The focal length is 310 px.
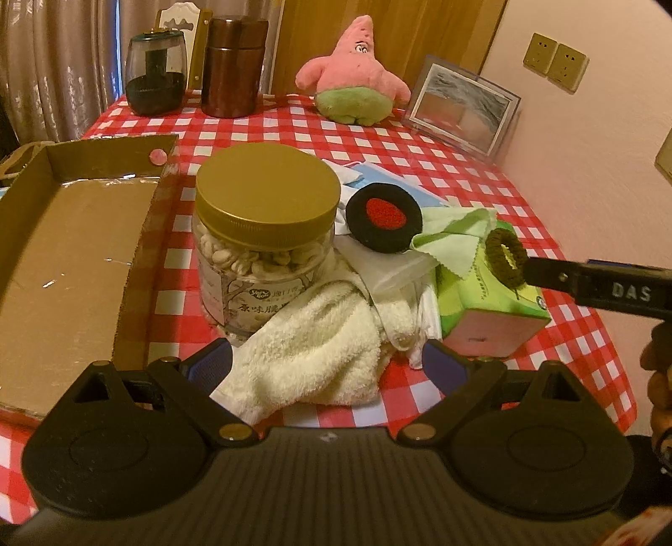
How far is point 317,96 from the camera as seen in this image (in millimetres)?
532

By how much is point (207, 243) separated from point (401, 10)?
26.27 inches

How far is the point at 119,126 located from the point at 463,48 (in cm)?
76.8

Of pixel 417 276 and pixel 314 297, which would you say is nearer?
pixel 314 297

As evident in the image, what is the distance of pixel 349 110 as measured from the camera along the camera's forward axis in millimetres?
534

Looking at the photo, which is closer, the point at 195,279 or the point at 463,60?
the point at 195,279

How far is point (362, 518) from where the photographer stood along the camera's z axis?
0.038 meters

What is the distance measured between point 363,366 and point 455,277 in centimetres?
10.6

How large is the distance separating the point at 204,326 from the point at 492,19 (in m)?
0.858

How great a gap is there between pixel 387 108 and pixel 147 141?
43.7 centimetres

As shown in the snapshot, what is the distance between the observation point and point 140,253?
21.4 centimetres

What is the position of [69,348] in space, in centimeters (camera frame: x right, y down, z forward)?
(-22.3, 7.2, 19.6)

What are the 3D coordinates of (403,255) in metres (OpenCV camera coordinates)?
(0.061, -0.009, 0.247)

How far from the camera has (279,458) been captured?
5.2 centimetres

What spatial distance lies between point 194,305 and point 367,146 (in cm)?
40.1

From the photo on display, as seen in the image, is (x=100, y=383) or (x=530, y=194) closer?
(x=100, y=383)

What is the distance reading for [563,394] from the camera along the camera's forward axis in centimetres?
6.9

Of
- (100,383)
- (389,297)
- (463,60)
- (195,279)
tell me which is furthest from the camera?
(463,60)

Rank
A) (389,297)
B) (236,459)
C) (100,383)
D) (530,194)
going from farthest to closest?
(530,194), (389,297), (100,383), (236,459)

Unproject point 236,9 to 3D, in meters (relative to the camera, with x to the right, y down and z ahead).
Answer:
(-0.401, -1.130, 0.990)

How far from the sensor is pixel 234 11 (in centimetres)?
99.9

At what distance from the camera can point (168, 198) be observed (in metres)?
0.308

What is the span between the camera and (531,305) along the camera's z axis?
0.726 ft
